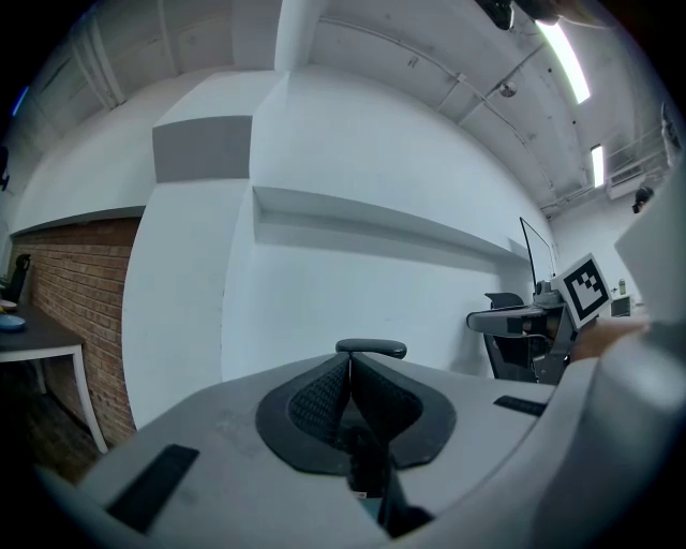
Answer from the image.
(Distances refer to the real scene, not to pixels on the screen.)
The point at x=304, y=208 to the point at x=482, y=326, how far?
25.2 inches

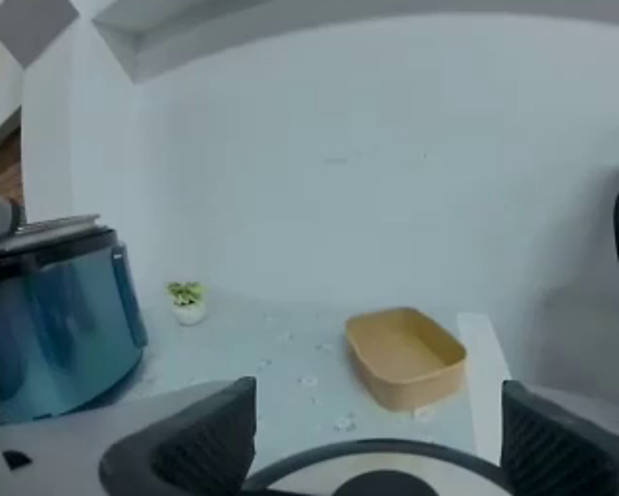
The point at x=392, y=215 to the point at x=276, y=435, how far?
16.3 inches

